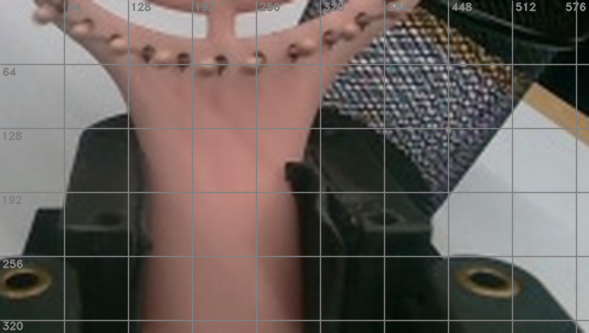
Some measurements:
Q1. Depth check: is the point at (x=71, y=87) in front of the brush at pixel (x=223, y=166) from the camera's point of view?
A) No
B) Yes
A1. A

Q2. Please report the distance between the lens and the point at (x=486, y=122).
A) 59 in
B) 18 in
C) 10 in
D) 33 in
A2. C

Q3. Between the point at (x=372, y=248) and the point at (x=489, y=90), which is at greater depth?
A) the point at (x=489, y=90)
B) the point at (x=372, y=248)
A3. A

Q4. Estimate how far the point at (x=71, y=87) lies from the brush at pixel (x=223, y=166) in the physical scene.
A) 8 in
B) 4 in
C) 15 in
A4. A

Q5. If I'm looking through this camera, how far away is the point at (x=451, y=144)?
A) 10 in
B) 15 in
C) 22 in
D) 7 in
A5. A

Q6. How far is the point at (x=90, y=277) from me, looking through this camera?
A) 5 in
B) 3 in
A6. B

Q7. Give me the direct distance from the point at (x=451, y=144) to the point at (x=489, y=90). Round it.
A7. 1 in

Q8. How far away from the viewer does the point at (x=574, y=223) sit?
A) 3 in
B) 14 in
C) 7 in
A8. B

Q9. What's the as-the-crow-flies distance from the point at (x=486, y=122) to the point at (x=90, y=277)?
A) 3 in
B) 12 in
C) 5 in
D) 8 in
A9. D

